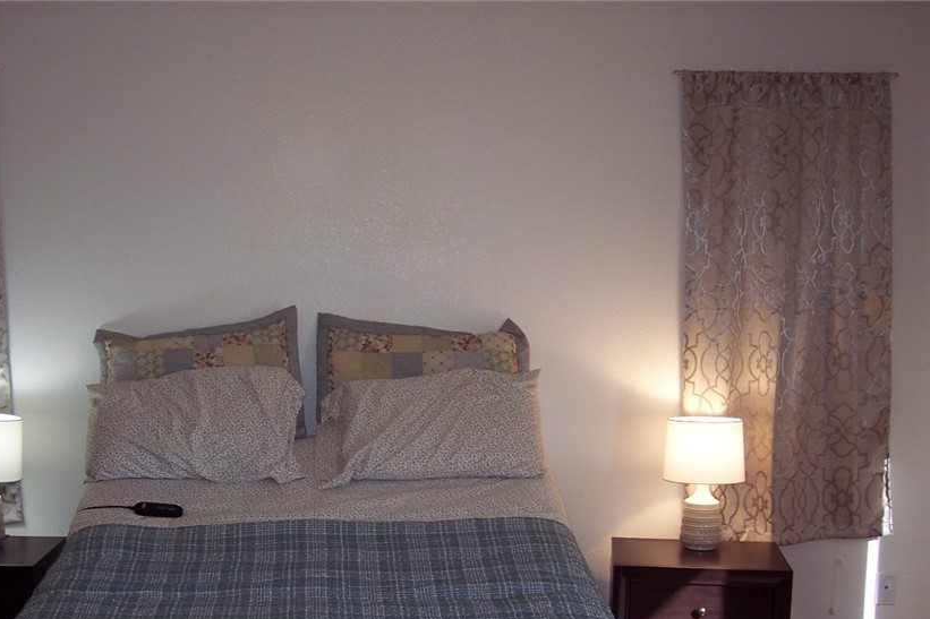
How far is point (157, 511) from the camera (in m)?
4.00
